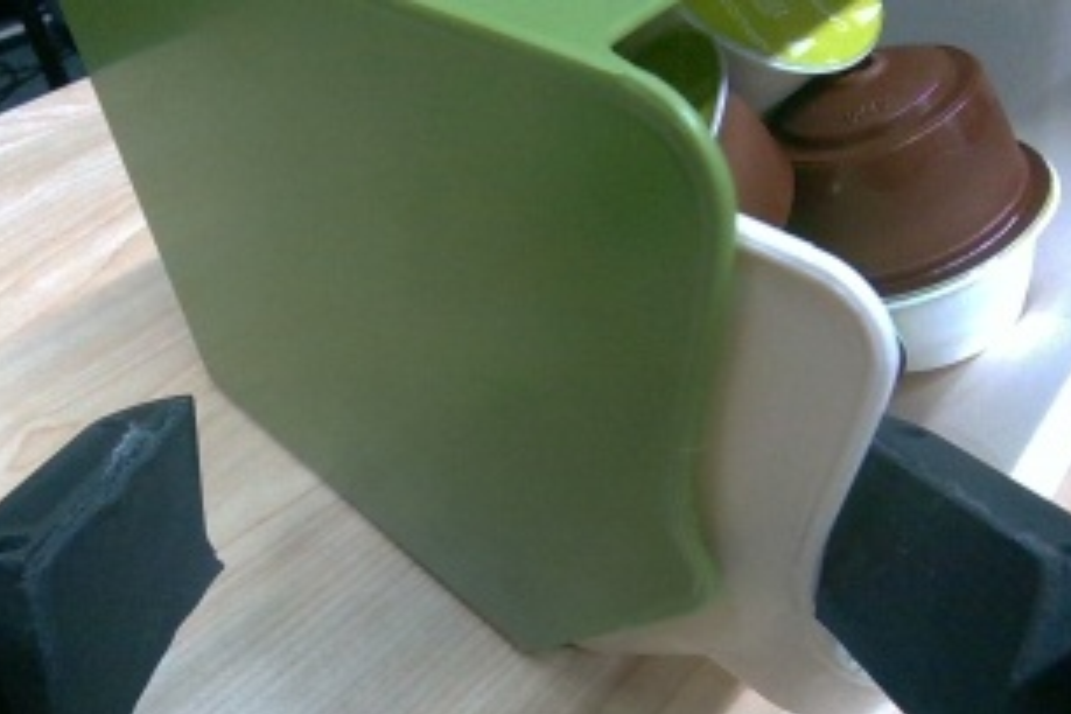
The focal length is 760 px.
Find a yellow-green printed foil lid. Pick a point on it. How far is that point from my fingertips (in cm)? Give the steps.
Where the fingertips would meet: pixel (491, 470), depth ≈ 11.4 cm
Yellow-green printed foil lid: pixel (810, 36), depth ≈ 13.5 cm
Ahead = object depth − fingertip depth = 13.5 − 11.4 = 2.1 cm
Right of the fingertips ≈ 5.9 cm
Down from the fingertips ≈ -7.6 cm
Total distance = √(ahead² + right² + down²) = √(2.1² + 5.9² + (-7.6)²) = 9.8 cm
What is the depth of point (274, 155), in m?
0.116
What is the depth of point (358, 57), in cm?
8.9
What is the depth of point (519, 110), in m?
0.075
